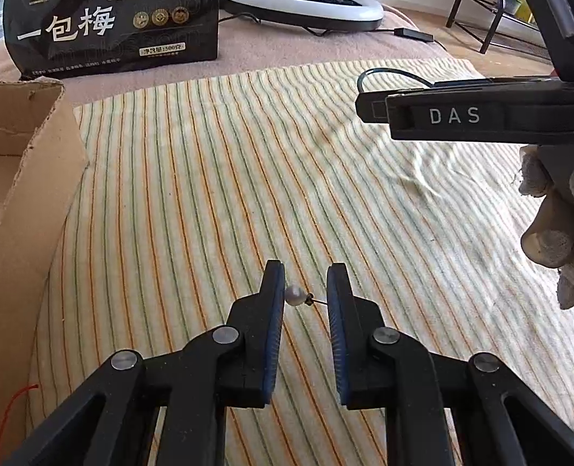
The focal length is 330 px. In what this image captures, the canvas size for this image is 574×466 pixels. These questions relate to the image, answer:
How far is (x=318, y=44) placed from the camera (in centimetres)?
34.4

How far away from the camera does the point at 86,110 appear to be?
0.224m

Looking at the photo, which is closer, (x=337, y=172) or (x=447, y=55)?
(x=337, y=172)

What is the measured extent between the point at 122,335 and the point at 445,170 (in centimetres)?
25.1

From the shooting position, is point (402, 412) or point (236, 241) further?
point (236, 241)

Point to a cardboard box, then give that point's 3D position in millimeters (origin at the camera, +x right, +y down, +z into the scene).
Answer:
[29, 193], at (-124, -13, 122)

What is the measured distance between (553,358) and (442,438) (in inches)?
7.43

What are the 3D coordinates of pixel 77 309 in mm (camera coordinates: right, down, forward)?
(-109, 44, 145)

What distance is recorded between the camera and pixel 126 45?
0.253m

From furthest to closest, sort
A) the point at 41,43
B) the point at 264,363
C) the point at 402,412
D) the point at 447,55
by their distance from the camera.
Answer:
the point at 447,55 → the point at 41,43 → the point at 264,363 → the point at 402,412

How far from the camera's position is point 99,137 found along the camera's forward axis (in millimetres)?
213

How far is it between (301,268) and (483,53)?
1.813 m

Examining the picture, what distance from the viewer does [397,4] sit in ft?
4.984

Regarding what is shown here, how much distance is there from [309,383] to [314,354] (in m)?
0.015

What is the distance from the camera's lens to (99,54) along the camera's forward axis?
251 millimetres

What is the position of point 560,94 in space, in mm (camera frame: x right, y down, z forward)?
(89, -41, 73)

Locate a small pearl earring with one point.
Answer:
[295,295]

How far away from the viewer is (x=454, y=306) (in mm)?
176

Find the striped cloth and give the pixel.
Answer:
(249, 172)

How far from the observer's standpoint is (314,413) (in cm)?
13.8
